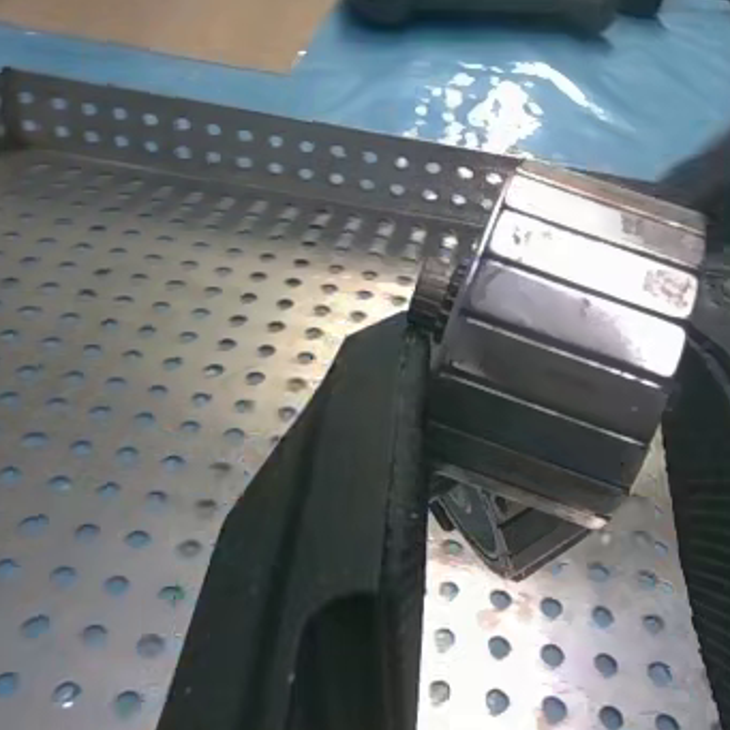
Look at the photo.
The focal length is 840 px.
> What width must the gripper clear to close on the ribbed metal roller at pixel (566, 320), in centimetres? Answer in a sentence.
The physical width of the ribbed metal roller at pixel (566, 320) comes out to 2.4 cm.
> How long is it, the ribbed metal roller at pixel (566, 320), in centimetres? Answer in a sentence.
A ruler laid along the ribbed metal roller at pixel (566, 320) would read about 4.9 cm.
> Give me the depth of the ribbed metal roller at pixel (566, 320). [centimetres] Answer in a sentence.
The range from the camera to the ribbed metal roller at pixel (566, 320) is 8.6 cm.
